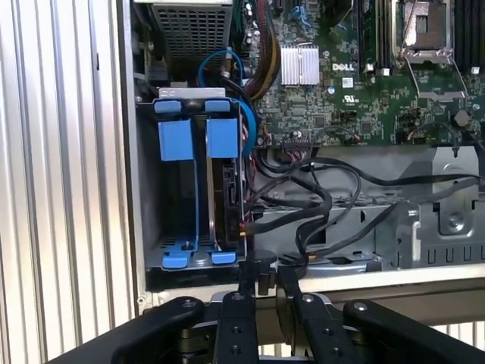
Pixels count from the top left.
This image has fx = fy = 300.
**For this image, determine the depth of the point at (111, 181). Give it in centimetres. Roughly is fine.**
About 35 centimetres

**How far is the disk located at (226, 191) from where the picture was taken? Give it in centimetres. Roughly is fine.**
About 21 centimetres

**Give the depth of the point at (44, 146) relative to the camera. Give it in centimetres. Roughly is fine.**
About 34 centimetres

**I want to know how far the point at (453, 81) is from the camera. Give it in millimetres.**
About 360 millimetres

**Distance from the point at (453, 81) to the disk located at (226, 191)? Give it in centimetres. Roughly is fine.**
About 33 centimetres

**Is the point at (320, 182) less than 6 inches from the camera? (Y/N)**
N

